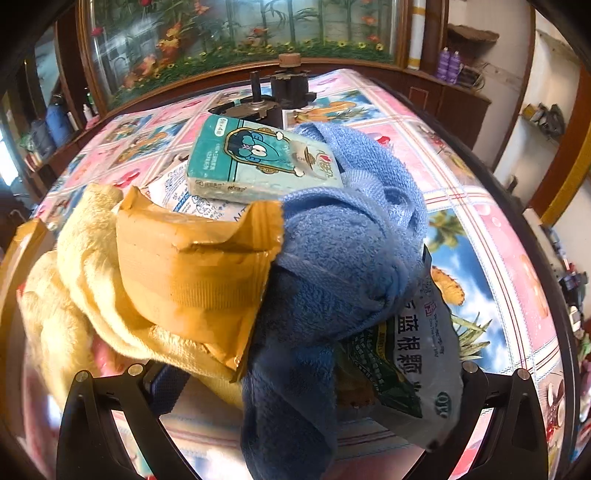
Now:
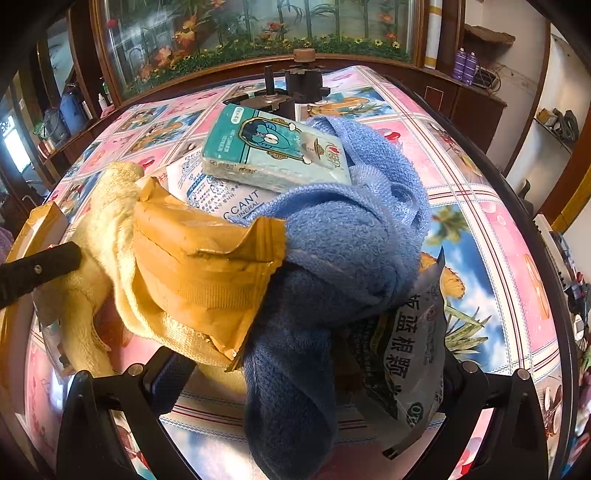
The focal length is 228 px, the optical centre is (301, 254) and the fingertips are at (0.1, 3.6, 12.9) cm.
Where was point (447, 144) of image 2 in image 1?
[437, 146]
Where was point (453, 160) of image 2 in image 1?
[445, 163]
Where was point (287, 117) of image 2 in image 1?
[274, 125]
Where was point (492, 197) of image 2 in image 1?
[486, 199]
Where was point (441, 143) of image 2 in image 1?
[432, 146]
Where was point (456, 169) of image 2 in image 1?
[449, 172]
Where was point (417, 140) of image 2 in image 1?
[407, 143]
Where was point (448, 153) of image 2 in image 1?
[440, 155]
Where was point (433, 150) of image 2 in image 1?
[425, 153]
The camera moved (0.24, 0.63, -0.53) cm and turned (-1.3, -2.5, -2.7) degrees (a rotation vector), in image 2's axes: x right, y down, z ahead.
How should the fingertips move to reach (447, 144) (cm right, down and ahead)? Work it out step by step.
Same point in image 1: (437, 146)
Lens distortion: too large to triangulate
Depth ~ 18.6 cm
Right of the camera ~ 15.6 cm
Down from the camera ~ -11.8 cm
From the fingertips = (right, down, depth) - fingertips = (15.6, -11.8, 18.6) - (0.1, 3.6, 12.9) = (15.5, -15.4, 5.7) cm
Would closing now pinch that exact spot? no
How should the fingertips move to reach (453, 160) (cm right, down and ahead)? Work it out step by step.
Same point in image 1: (445, 163)
Lens distortion: too large to triangulate
Depth ~ 17.1 cm
Right of the camera ~ 14.8 cm
Down from the camera ~ -9.1 cm
From the fingertips = (right, down, depth) - fingertips = (14.8, -9.1, 17.1) - (0.1, 3.6, 12.9) = (14.7, -12.7, 4.2) cm
Would closing now pinch that exact spot? no
